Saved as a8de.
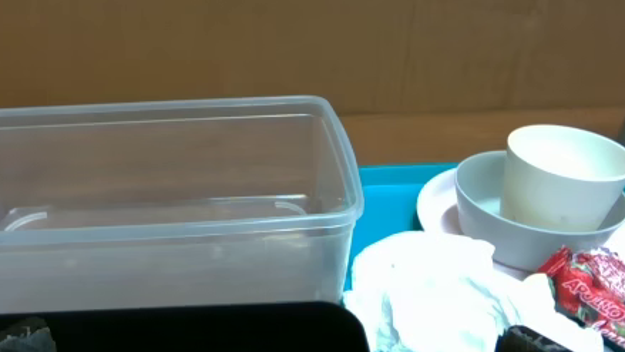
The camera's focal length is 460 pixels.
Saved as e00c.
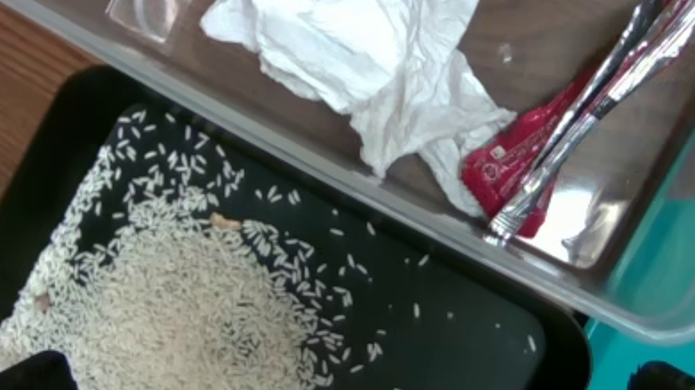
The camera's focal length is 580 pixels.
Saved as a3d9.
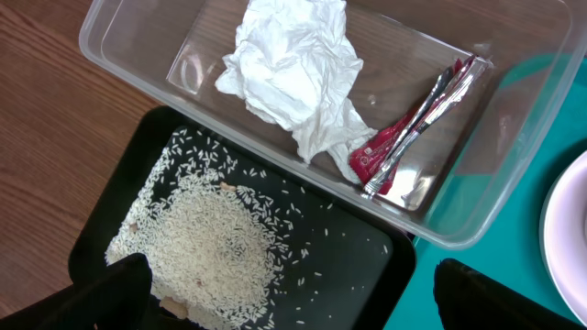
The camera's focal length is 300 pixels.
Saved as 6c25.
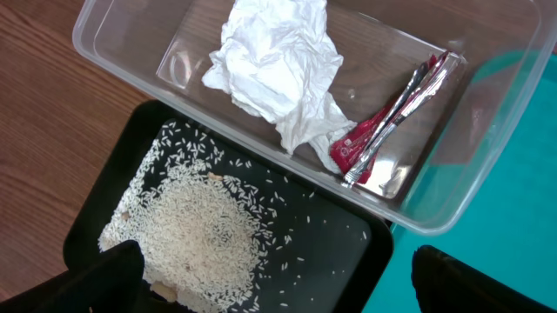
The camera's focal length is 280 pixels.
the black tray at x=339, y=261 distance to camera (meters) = 0.278
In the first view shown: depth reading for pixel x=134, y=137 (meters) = 0.399
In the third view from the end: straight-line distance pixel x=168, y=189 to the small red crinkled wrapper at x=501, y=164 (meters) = 0.170
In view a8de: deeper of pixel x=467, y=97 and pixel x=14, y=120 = pixel x=467, y=97
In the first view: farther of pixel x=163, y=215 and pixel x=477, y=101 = pixel x=477, y=101
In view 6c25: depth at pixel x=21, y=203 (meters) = 0.331
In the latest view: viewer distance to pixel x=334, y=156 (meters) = 0.272
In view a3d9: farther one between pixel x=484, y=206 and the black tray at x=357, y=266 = black tray at x=357, y=266
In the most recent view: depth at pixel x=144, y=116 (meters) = 0.285
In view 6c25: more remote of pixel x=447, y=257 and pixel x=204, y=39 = pixel x=204, y=39
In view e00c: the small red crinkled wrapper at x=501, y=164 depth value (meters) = 0.260
